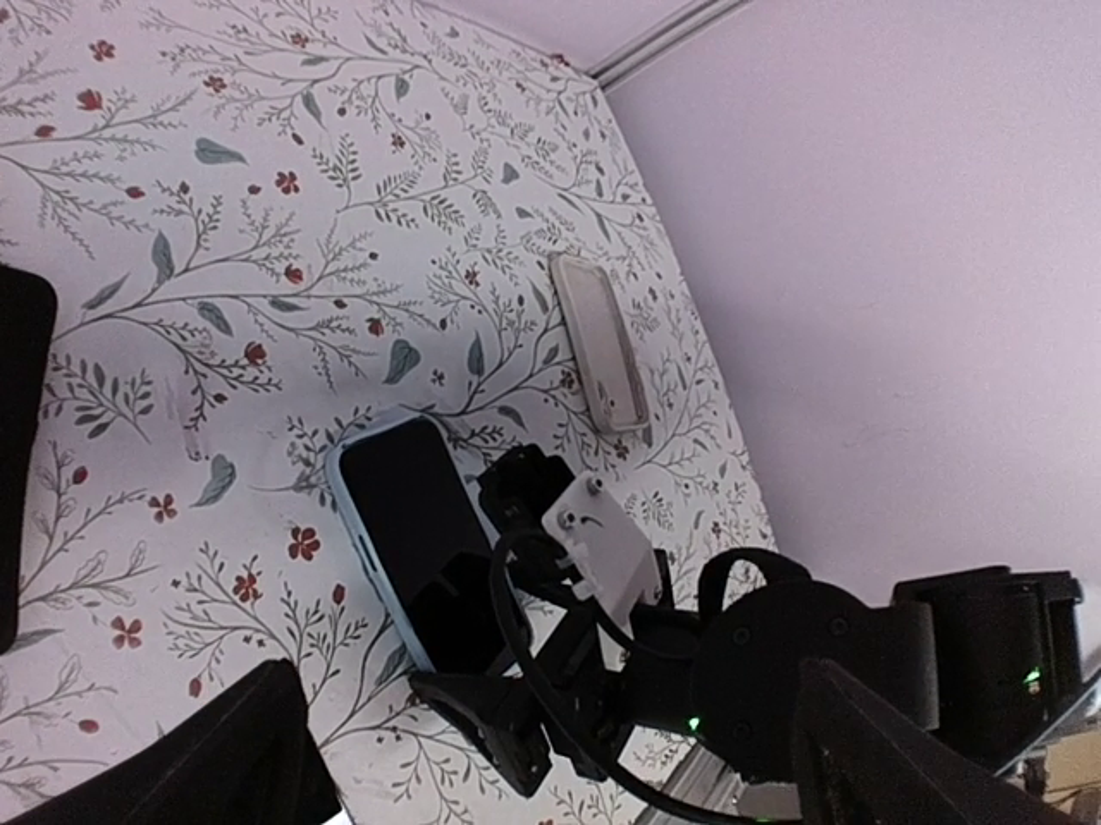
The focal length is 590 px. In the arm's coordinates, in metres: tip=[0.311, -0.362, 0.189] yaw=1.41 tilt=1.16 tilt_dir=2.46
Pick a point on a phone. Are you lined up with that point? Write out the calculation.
Phone: pixel (413, 533)
Spot straight below the gripper: (215, 661)
Offset right in the image ≈ 0.090 m
Offset up in the image ≈ 0.076 m
Image right, in the arm's axes = (cos(yaw), sin(yaw)) = (cos(1.41), sin(1.41)) = (0.160, 0.987)
Image up, in the arm's axes = (-sin(yaw), cos(yaw)) = (-0.987, 0.160)
Move = offset right × image right + offset up × image up = 0.090 × (0.160, 0.987) + 0.076 × (-0.987, 0.160) = (-0.061, 0.101) m
New position = tip + move = (0.311, -0.362) + (-0.061, 0.101) = (0.250, -0.261) m
Length of the move = √((-0.061)² + 0.101²) = 0.118 m
Lined up (within 0.02 m)? 0.118 ≥ 0.02, so no
